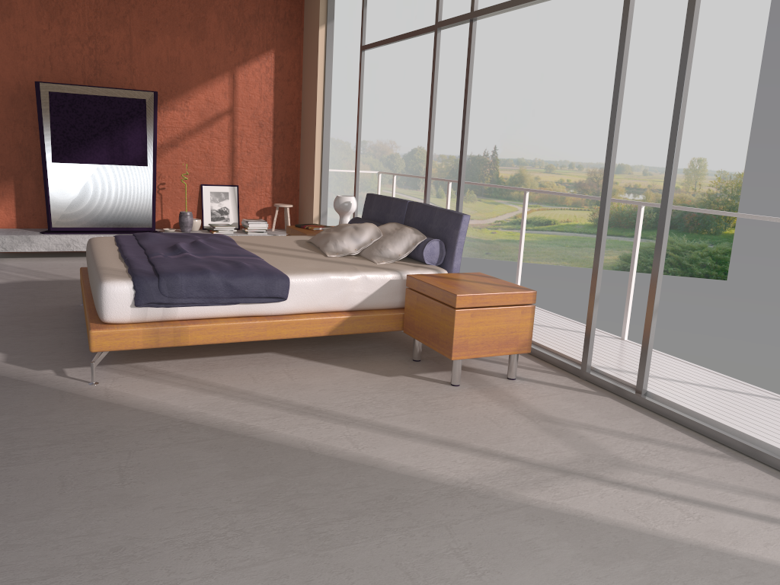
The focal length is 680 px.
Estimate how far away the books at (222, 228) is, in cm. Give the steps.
Opposite edges: (211, 229), (234, 228)
Physical span ≈ 28.0 cm
Apparent span = √((234 − 211)² + (229 − 228)²) = 23 px
Depth = focal length × physical span ÷ apparent span = 680 × 28.0 ÷ 23 = 827.8 cm
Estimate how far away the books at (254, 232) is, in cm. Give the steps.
Opposite edges: (244, 232), (267, 232)
Physical span ≈ 28.3 cm
Apparent span = 267 − 244 = 23 px
Depth = focal length × physical span ÷ apparent span = 680 × 28.3 ÷ 23 = 836.7 cm
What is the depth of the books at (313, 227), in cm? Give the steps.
Opposite edges: (294, 225), (331, 227)
Physical span ≈ 36.0 cm
Apparent span = √((331 − 294)² + (227 − 225)²) = 37 px
Depth = focal length × physical span ÷ apparent span = 680 × 36.0 ÷ 37 = 661.6 cm
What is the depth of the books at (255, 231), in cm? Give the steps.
Opposite edges: (244, 231), (267, 231)
Physical span ≈ 27.9 cm
Apparent span = 267 − 244 = 23 px
Depth = focal length × physical span ÷ apparent span = 680 × 27.9 ÷ 23 = 824.9 cm
